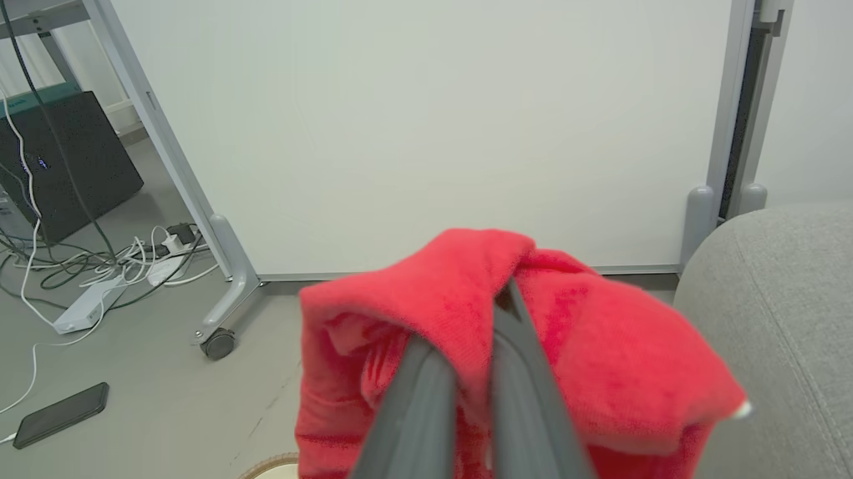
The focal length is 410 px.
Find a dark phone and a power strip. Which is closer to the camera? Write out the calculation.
Dark phone: pixel (52, 419), depth ≈ 74.1 cm
Power strip: pixel (78, 319), depth ≈ 99.2 cm
Comparison: 74.1 < 99.2
Closer: dark phone
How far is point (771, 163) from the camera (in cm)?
62.6
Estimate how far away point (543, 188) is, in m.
0.71
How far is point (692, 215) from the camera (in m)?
0.69
